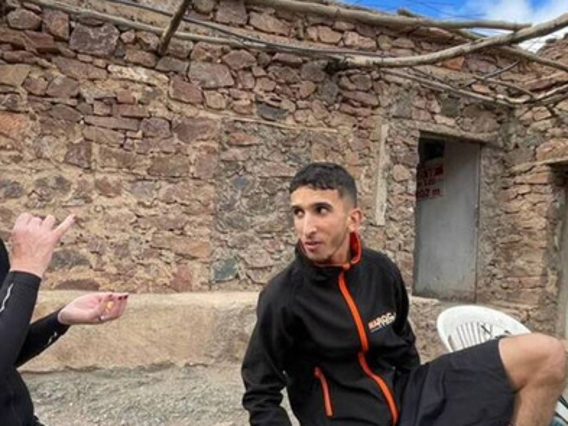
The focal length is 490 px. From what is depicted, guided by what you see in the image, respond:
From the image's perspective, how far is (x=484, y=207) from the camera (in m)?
6.06

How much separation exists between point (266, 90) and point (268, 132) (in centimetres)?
38

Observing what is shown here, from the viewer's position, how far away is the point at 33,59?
363cm

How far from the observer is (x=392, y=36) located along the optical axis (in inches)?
196

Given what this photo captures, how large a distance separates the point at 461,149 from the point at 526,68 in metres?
1.13

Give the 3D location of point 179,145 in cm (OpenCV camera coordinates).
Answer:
(-89, -58, 412)

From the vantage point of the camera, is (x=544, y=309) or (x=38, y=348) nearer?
(x=38, y=348)

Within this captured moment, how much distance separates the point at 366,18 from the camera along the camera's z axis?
327 centimetres

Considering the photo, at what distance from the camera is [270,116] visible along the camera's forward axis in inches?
176

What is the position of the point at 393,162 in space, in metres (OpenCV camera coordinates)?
(1.08, -0.51, 5.06)

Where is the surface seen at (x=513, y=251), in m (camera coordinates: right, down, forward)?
(2.63, 0.45, 5.94)

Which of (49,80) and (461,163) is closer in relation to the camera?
(49,80)

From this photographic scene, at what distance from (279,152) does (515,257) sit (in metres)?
3.22

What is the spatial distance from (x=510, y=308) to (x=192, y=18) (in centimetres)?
462

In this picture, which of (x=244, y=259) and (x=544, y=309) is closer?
(x=244, y=259)

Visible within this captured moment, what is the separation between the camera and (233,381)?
11.7 feet

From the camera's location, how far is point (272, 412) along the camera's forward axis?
163cm

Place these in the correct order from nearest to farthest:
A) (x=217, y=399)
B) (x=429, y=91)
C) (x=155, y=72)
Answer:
(x=217, y=399)
(x=155, y=72)
(x=429, y=91)

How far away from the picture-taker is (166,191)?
4.09 meters

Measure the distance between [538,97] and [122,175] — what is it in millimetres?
4398

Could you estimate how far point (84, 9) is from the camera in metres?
3.73

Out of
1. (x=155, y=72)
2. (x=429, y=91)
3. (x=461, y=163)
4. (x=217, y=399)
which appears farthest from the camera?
(x=461, y=163)

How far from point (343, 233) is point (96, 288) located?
2800 millimetres
